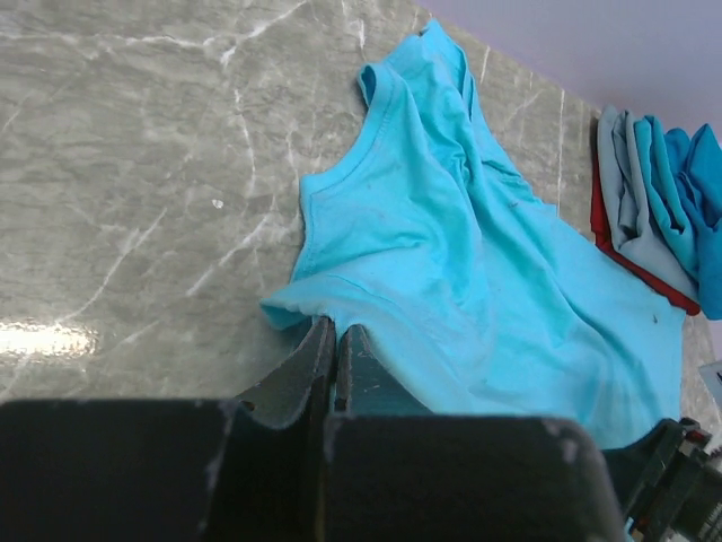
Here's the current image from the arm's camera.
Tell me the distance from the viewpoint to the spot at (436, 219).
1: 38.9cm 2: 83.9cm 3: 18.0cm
1
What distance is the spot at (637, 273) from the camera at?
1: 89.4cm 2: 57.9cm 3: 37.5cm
2
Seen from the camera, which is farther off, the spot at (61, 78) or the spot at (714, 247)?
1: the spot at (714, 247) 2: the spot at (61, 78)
1
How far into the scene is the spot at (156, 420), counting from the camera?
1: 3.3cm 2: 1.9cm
1
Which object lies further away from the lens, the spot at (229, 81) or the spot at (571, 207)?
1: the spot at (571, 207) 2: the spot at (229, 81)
1
